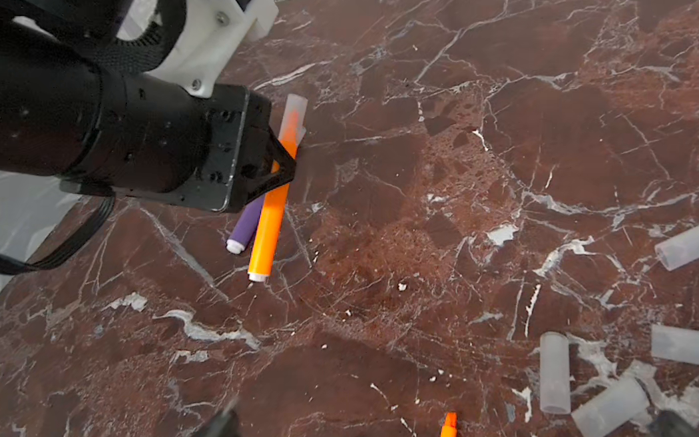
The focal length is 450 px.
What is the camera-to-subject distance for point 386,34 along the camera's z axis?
51.6 centimetres

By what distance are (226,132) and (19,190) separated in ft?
1.67

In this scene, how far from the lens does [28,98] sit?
0.19 metres

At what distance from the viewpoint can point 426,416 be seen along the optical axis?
265 mm

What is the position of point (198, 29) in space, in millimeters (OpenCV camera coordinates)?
(-85, -104, 277)

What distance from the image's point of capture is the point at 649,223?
0.25 m

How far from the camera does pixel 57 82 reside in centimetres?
20.2

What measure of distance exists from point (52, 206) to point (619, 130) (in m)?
0.68

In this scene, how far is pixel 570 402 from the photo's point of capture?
0.23 meters

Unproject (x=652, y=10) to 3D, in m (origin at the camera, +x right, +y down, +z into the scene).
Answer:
(0.263, -0.169, 0.336)

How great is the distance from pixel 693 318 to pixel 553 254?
8.3cm

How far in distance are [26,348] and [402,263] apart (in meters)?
0.38

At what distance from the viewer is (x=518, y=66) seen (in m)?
0.38

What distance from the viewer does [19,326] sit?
52.7cm

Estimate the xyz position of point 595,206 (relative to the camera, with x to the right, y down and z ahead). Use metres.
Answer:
(0.164, -0.007, 0.274)

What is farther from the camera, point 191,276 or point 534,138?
point 191,276

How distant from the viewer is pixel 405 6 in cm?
53.3

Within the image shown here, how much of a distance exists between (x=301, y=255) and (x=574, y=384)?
22.7cm

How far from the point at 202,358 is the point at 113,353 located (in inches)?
3.98

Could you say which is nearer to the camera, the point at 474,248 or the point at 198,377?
the point at 474,248

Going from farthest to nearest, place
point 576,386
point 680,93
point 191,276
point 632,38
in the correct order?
point 191,276
point 632,38
point 680,93
point 576,386

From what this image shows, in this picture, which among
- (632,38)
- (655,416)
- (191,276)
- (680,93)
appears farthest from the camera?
(191,276)

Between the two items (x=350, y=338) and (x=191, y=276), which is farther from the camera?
(x=191, y=276)
